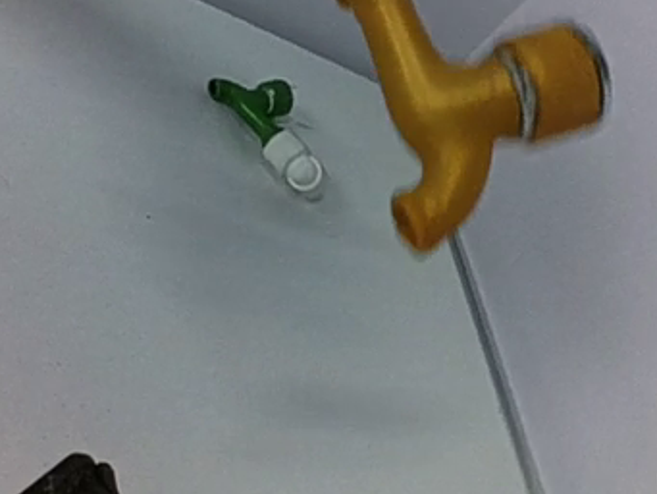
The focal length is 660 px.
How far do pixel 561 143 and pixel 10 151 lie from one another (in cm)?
57.8

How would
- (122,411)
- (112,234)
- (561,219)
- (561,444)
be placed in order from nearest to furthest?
(122,411) < (112,234) < (561,444) < (561,219)

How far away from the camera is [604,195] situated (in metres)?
0.667

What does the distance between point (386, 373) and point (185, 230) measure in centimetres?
21.3

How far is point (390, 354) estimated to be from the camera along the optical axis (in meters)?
0.599

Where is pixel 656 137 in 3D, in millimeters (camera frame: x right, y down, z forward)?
(340, -108, 625)

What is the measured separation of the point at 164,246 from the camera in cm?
51.2

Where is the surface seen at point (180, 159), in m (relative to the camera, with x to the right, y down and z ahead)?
(-0.132, -0.076, 0.575)

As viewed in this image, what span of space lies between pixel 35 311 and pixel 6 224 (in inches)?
2.66

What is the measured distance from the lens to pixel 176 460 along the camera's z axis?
41.6 centimetres

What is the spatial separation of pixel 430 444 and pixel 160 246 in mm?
283

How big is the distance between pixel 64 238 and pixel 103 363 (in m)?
0.098

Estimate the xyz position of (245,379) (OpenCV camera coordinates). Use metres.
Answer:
(-0.062, 0.099, 0.488)

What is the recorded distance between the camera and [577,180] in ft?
2.291

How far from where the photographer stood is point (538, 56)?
0.593ft

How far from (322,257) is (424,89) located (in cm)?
44.7

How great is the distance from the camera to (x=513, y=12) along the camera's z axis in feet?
2.749

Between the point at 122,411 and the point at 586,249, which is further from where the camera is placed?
the point at 586,249

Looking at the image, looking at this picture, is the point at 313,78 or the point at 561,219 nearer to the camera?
the point at 561,219

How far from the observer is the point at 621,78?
67.6cm

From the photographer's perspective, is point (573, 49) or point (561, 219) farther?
point (561, 219)

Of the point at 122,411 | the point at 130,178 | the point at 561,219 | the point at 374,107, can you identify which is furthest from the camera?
the point at 374,107

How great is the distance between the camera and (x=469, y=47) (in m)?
0.884
